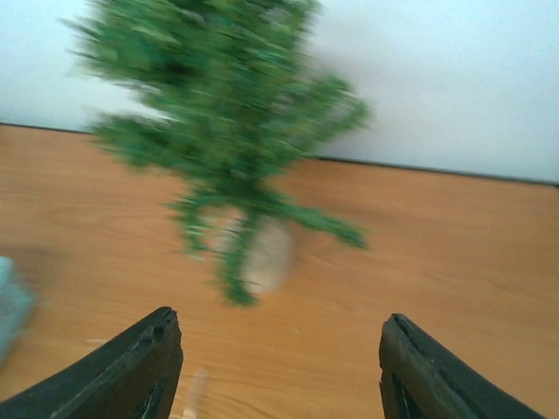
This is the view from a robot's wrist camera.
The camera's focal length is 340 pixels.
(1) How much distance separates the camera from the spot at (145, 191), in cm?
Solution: About 56.5 cm.
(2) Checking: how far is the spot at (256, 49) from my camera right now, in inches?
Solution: About 8.6 in.
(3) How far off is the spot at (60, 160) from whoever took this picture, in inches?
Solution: About 25.0 in.
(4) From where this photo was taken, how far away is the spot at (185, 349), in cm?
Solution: About 38.8 cm.
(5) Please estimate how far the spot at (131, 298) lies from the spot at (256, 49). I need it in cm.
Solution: About 35.4 cm.
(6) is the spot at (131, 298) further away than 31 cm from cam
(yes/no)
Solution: Yes.
